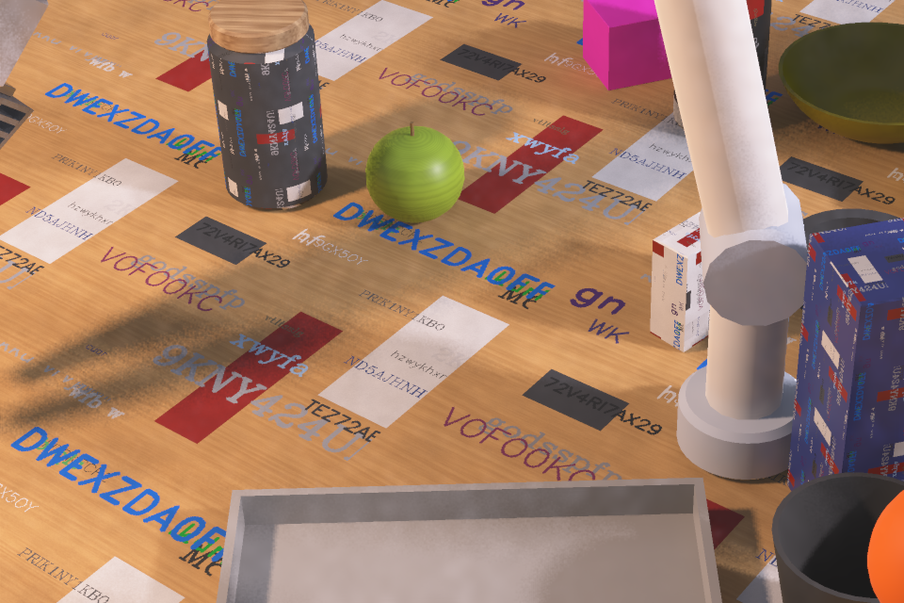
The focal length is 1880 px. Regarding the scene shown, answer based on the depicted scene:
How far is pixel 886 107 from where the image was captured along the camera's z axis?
1.381 metres

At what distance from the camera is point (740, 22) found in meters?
0.921

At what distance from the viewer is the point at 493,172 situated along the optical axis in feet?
4.394

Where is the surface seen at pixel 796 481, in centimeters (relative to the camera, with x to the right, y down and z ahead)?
(19.2, 10.1, 105.0)

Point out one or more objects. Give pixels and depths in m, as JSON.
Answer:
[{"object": "cube", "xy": [623, 42], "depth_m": 1.403}]

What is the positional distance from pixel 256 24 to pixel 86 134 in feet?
0.750

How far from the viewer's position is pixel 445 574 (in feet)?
3.333

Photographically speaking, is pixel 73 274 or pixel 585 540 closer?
pixel 585 540

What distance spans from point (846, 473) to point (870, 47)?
0.549 meters

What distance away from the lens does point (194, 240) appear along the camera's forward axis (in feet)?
4.218

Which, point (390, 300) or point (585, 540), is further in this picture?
point (390, 300)

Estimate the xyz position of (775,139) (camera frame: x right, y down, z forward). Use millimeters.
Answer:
(234, -117, 1360)

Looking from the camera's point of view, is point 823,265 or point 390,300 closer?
point 823,265

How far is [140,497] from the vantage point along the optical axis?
3.542 ft

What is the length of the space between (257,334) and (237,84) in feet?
0.570

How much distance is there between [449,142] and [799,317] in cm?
26.5

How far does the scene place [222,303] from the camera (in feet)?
4.023

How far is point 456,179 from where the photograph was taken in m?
1.266
